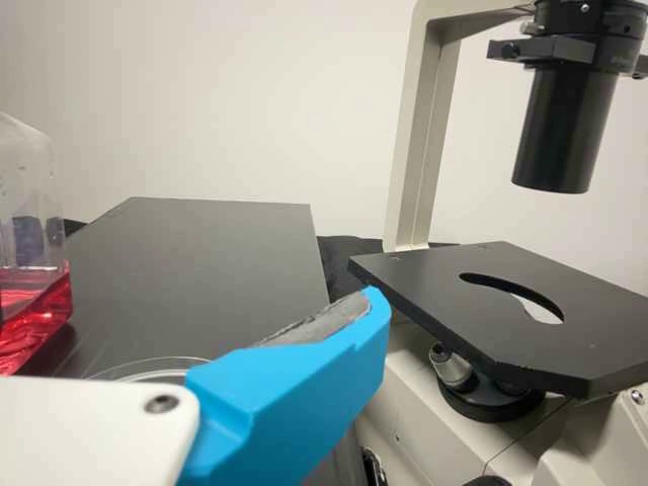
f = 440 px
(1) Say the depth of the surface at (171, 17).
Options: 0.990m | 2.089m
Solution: 0.990m
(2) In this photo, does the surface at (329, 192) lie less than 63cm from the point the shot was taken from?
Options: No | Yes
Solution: No
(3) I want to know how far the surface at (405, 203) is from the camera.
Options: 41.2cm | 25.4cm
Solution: 41.2cm
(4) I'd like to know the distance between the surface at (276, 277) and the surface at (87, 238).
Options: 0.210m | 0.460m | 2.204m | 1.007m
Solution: 0.210m
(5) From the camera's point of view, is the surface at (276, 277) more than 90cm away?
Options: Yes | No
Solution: No
